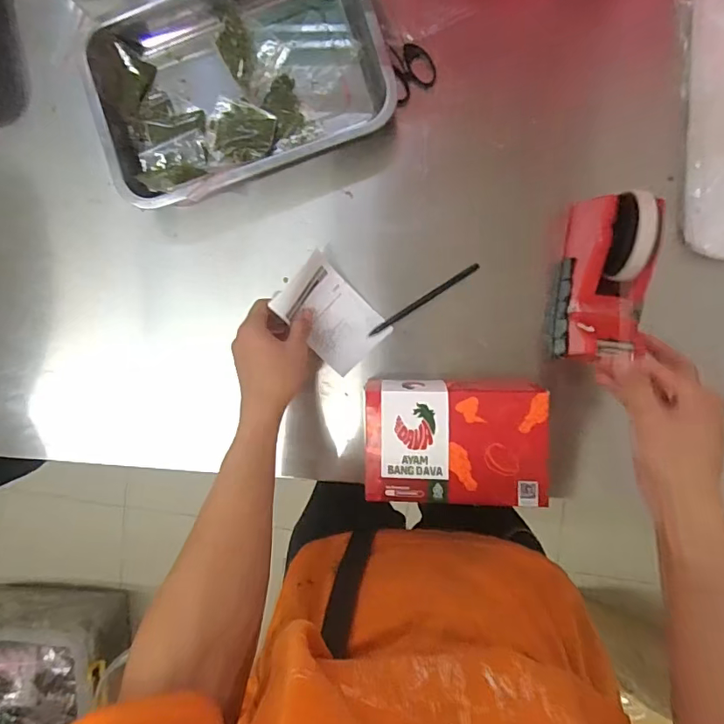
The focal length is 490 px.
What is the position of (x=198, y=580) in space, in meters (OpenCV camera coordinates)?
(-0.116, 0.153, 0.348)

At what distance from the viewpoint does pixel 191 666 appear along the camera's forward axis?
315 millimetres

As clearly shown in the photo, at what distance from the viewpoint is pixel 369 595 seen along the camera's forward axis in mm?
439

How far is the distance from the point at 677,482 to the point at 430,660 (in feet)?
0.723

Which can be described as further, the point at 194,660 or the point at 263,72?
the point at 263,72

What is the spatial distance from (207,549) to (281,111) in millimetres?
448

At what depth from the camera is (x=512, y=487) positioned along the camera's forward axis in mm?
488

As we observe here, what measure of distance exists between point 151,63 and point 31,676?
4.656 feet

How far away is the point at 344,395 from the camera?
0.549m

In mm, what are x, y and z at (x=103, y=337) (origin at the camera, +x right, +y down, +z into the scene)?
(-769, -73, 1405)

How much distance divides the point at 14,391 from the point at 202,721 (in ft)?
3.891

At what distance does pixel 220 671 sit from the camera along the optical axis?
1.069ft

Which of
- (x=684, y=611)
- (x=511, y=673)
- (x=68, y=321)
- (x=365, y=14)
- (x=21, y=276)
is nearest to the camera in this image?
(x=511, y=673)

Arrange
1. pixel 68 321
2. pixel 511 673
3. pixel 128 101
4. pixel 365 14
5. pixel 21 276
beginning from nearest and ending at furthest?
1. pixel 511 673
2. pixel 365 14
3. pixel 128 101
4. pixel 21 276
5. pixel 68 321

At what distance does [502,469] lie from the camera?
0.488 m

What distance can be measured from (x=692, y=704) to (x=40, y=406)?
4.762 ft

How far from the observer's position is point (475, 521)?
0.714 m

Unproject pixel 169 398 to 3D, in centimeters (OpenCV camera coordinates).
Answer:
(-66.2, 12.2, 164.3)

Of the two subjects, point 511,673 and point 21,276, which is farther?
point 21,276

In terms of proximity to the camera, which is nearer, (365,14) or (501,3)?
(365,14)

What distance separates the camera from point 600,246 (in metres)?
0.460

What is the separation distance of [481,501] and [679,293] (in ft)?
1.764

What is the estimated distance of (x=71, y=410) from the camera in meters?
1.374
